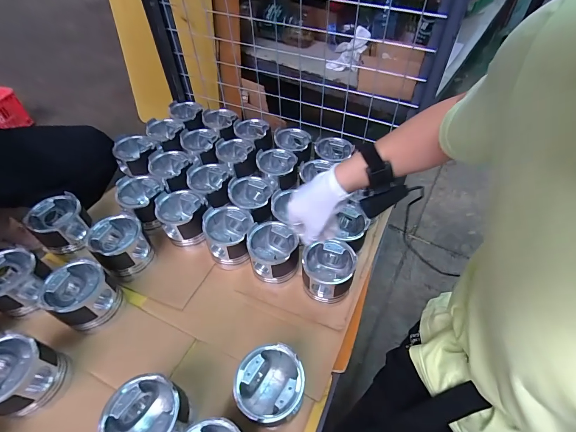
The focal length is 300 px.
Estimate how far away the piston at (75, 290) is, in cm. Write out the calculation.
Endpoints: (51, 273), (113, 315)
Actual span ~ 13.6 cm
Span in pixels = sqrt((113 - 51)**2 + (315 - 273)**2) = 75 px
Distance = focal length * actual span / span in pixels = 300 * 13.6 / 75 = 54.4 cm
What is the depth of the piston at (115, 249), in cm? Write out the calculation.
Endpoints: (104, 218), (134, 275)
Actual span ~ 13.0 cm
Span in pixels = sqrt((134 - 104)**2 + (275 - 218)**2) = 64 px
Distance = focal length * actual span / span in pixels = 300 * 13.0 / 64 = 60.9 cm
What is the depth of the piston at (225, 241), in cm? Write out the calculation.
Endpoints: (228, 205), (228, 268)
Actual span ~ 13.2 cm
Span in pixels = 268 - 205 = 63 px
Distance = focal length * actual span / span in pixels = 300 * 13.2 / 63 = 62.9 cm
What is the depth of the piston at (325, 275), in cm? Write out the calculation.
Endpoints: (329, 239), (329, 303)
Actual span ~ 12.4 cm
Span in pixels = 303 - 239 = 64 px
Distance = focal length * actual span / span in pixels = 300 * 12.4 / 64 = 58.1 cm
